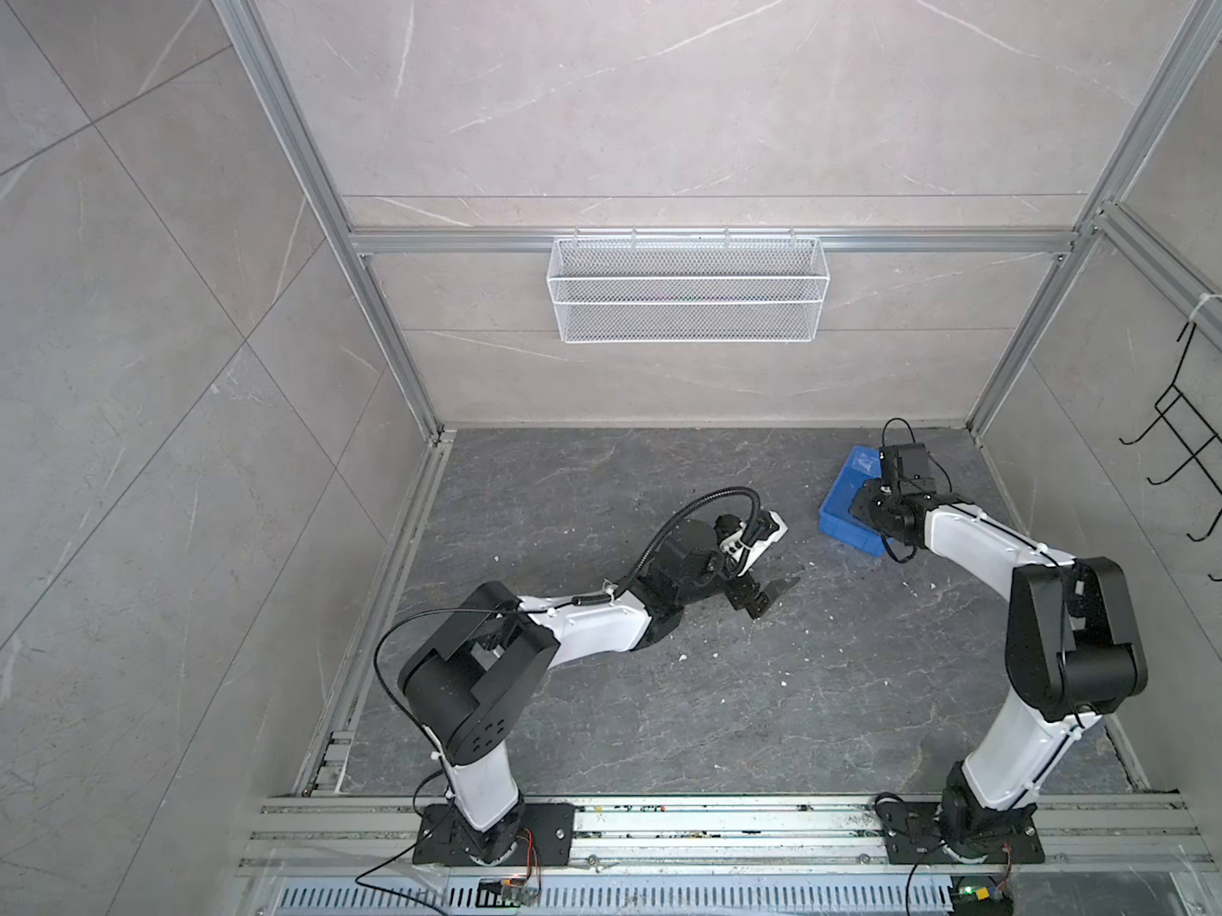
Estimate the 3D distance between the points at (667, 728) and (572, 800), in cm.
15.9
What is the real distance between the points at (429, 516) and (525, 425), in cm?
28.9
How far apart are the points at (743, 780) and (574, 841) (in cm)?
23.9
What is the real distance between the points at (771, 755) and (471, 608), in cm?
52.3
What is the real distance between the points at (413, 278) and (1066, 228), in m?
1.11
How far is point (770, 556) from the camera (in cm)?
103.0
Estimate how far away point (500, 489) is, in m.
1.13
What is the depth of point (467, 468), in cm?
116.5
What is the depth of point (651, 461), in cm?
118.0
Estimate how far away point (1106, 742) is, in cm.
83.5
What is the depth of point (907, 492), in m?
0.77
